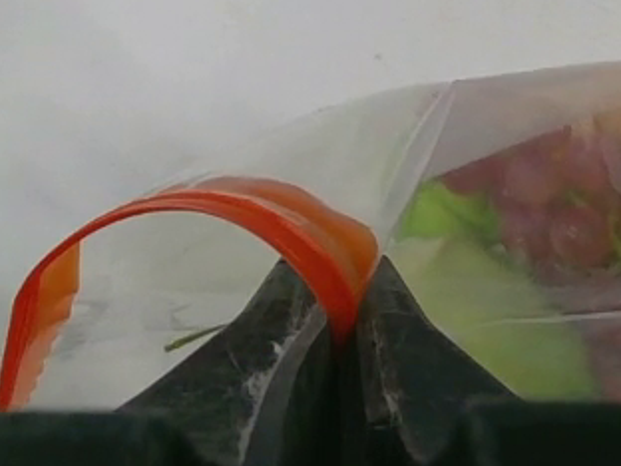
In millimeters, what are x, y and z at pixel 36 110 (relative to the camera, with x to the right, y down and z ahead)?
(-183, -83, 579)

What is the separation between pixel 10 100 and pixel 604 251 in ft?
1.409

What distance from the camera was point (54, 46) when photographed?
582 millimetres

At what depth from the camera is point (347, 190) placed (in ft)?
1.417

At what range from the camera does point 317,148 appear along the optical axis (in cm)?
44.9

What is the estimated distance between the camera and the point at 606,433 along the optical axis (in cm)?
3.3

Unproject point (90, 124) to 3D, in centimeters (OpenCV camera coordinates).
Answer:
(-13.9, -7.0, 54.9)

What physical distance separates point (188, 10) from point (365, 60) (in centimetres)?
13.7

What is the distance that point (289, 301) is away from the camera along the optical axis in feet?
0.371

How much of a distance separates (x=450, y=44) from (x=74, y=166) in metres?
0.258

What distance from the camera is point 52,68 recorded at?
0.579 meters

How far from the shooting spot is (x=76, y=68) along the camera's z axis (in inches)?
22.27

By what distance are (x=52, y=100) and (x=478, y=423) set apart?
57.0 centimetres

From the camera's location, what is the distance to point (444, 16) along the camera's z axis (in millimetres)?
424

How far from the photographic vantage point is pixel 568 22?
38.9 centimetres

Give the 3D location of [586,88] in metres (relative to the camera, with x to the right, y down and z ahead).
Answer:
(0.122, -0.064, 0.371)
